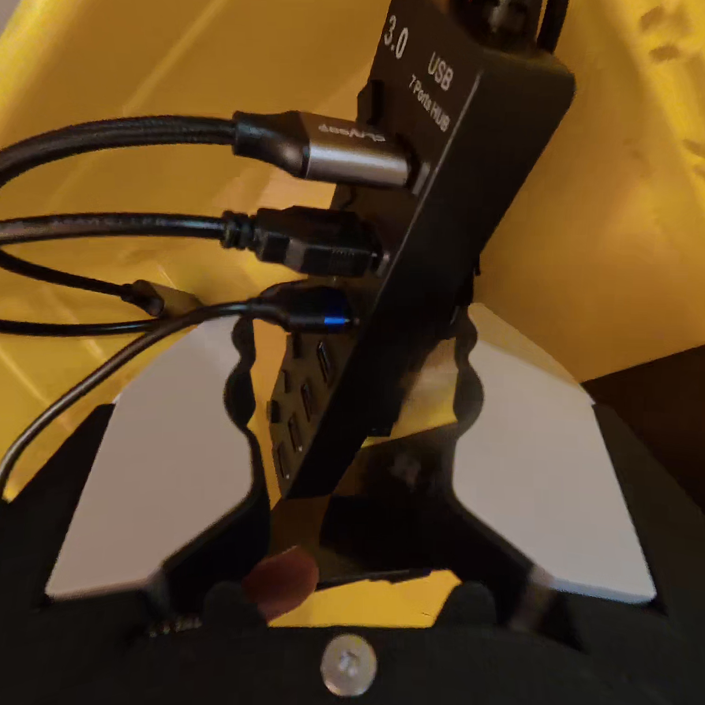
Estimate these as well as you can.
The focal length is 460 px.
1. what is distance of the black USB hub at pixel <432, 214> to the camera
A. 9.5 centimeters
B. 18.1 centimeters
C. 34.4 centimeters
A
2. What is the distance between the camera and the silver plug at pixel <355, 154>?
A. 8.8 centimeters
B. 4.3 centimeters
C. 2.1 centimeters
A
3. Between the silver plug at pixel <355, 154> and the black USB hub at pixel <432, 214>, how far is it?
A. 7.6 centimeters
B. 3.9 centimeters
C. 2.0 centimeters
C
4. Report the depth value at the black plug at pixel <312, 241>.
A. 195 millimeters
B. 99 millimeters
B
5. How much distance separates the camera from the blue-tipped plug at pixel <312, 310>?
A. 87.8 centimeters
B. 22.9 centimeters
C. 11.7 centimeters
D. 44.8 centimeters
C
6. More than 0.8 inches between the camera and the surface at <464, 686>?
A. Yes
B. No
A
